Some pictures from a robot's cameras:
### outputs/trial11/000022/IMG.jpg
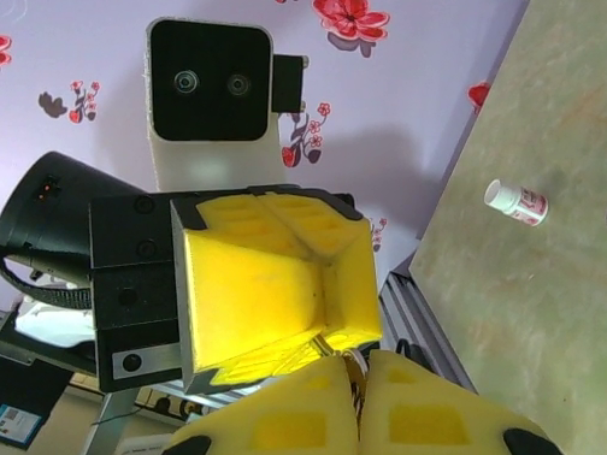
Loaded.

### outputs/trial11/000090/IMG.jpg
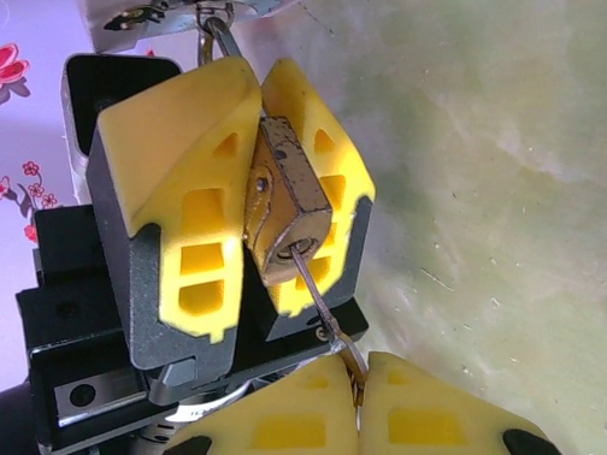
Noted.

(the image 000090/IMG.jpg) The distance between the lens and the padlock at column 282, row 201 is 92 mm.
